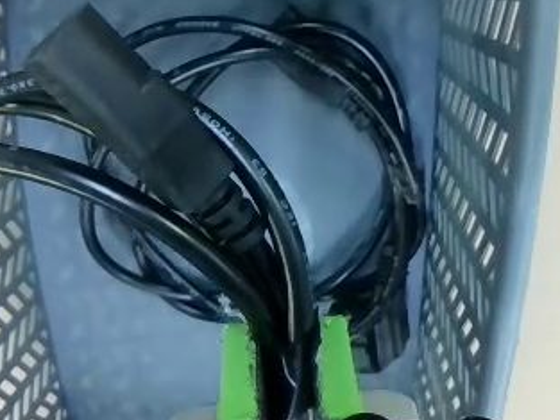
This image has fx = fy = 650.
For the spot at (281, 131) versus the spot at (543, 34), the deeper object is the spot at (281, 131).
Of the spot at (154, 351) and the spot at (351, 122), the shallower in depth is the spot at (351, 122).
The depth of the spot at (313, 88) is 28.2 cm.
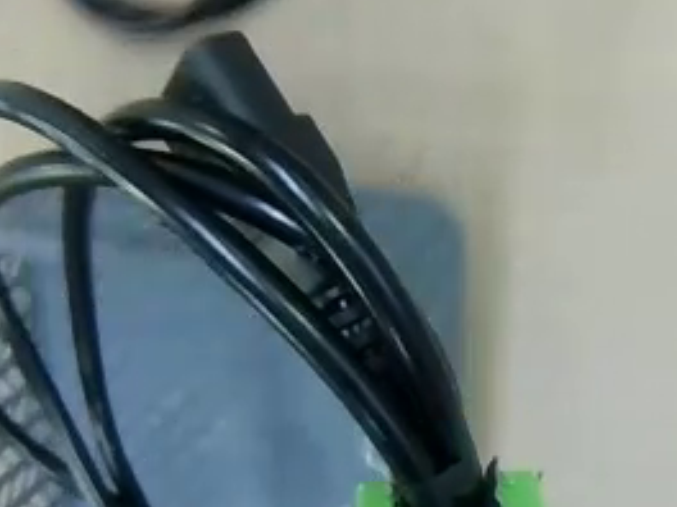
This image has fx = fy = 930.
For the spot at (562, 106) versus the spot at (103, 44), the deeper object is the spot at (103, 44).
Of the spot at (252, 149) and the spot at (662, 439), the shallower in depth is the spot at (252, 149).
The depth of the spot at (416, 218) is 35.8 cm.
